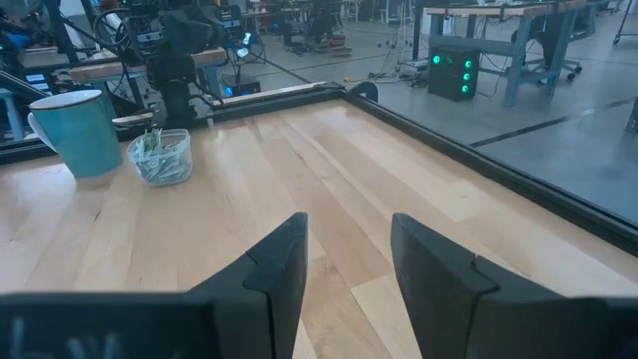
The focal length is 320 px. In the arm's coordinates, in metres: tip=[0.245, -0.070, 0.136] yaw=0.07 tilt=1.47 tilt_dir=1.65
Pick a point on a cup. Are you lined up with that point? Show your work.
Cup: at (161, 158)
Going straight down, the gripper lands: below the image
Gap right in the image: about -0.234 m
Gap up in the image: about 0.318 m
Image right, in the arm's axes = (cos(yaw), sin(yaw)) = (cos(0.07), sin(0.07)) = (0.998, 0.070)
Image up, in the arm's axes = (-sin(yaw), cos(yaw)) = (-0.070, 0.998)
Move = gap right * image right + gap up * image up = -0.234 * (0.998, 0.070) + 0.318 * (-0.070, 0.998) = (-0.256, 0.301) m
Goal = tip + move = (0.245, -0.070) + (-0.256, 0.301) = (-0.011, 0.231) m
Length of the move = sqrt((-0.256)^2 + 0.301^2) = 0.395 m
Lined up (within 0.02 m)? 0.395 >= 0.02, so no
